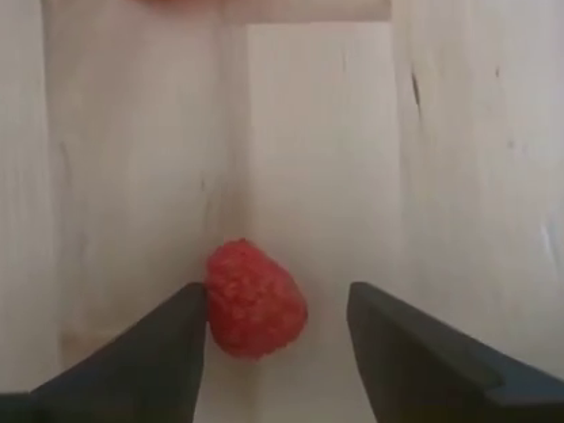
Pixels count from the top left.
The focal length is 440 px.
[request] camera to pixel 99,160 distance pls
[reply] The depth is 11.0 cm.
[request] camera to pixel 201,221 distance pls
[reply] The depth is 11.4 cm.
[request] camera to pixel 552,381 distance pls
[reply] The depth is 6.5 cm.
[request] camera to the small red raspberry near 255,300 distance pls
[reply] The depth is 9.9 cm.
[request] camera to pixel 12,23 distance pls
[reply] The depth is 10.8 cm.
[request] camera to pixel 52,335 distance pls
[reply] The depth is 10.7 cm.
